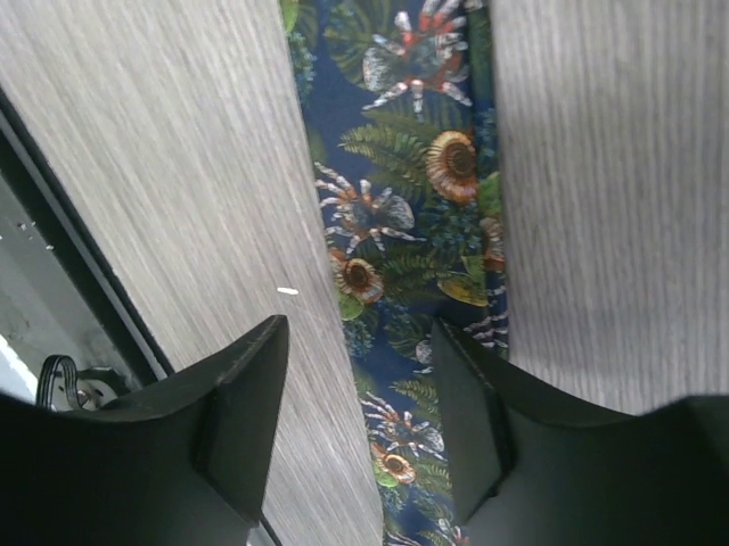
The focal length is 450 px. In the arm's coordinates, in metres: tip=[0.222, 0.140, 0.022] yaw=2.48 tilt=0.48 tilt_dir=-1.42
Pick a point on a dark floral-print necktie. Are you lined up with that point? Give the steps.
Dark floral-print necktie: pixel (393, 73)
Spot straight below the gripper: (359, 324)
Error right in the picture ≈ 0.008 m
Error up in the picture ≈ 0.079 m
Picture right, in the arm's axes = (cos(yaw), sin(yaw)) = (cos(2.48), sin(2.48)) = (-0.789, 0.614)
Picture up, in the arm's axes = (-sin(yaw), cos(yaw)) = (-0.614, -0.789)
Move = error right × picture right + error up × picture up = 0.008 × (-0.789, 0.614) + 0.079 × (-0.614, -0.789) = (-0.055, -0.057) m
New position = tip + move = (0.222, 0.140) + (-0.055, -0.057) = (0.167, 0.083) m
Length of the move = √((-0.055)² + (-0.057)²) = 0.079 m
Lined up (within 0.02 m)? 0.079 ≥ 0.02, so no
